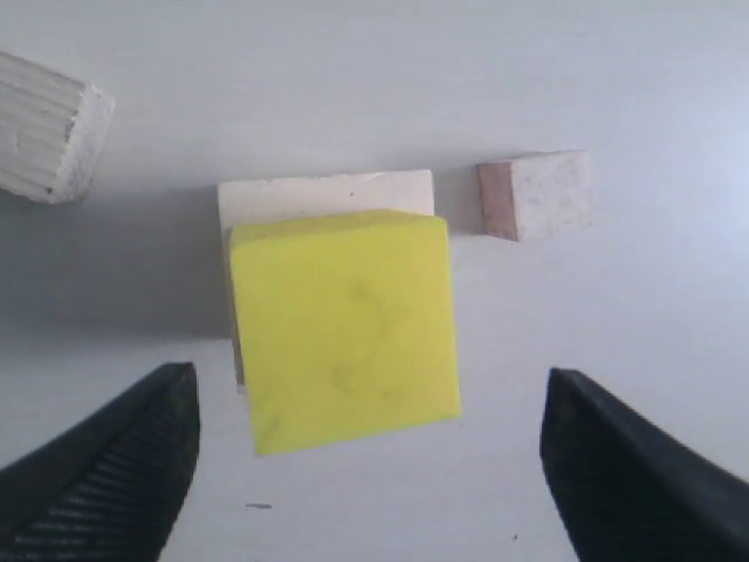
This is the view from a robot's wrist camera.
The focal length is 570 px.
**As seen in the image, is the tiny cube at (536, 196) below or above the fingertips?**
Above.

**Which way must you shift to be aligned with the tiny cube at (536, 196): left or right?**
Right.

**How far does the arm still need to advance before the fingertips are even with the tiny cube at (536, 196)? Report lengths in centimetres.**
16.4 cm.

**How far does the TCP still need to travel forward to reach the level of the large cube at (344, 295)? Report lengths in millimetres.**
40 mm.

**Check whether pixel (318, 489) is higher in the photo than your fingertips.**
No.

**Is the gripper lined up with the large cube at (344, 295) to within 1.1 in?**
Yes.

